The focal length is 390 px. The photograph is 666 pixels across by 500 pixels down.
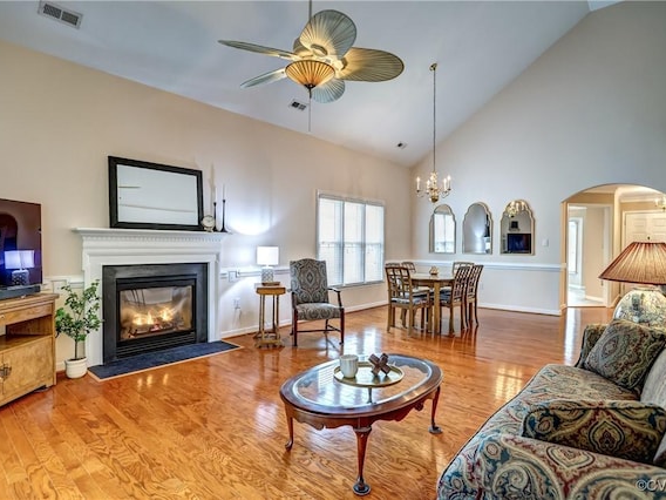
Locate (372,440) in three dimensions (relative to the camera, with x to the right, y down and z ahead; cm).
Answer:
(26, 126, 257)

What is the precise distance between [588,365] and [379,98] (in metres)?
4.88

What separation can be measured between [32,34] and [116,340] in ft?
10.0

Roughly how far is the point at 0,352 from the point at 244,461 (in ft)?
7.22

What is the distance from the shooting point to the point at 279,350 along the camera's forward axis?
4717 mm

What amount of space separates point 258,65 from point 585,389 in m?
4.52

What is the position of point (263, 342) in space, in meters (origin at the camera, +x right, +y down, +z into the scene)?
(-0.86, 1.14, 4.80)

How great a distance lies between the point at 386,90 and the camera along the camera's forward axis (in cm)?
605

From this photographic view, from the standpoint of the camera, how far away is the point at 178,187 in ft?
15.6

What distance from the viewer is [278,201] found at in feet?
19.4

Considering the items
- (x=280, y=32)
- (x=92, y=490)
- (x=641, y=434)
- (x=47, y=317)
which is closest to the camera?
(x=641, y=434)

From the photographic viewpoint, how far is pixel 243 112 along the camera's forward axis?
5391 mm

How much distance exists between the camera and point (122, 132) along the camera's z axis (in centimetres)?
428

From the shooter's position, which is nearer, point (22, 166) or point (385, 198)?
point (22, 166)

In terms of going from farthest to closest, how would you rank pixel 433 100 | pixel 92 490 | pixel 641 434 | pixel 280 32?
pixel 433 100
pixel 280 32
pixel 92 490
pixel 641 434

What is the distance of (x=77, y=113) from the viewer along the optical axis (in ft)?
13.0

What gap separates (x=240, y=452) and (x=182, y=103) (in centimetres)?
408

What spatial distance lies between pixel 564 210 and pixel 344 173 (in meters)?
4.15

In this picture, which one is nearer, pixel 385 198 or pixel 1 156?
pixel 1 156

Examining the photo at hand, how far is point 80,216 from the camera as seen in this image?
157 inches

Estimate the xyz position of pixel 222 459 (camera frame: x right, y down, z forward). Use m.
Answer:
(-0.67, 1.27, 2.35)

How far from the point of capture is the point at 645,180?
624 centimetres

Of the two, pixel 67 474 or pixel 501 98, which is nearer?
pixel 67 474
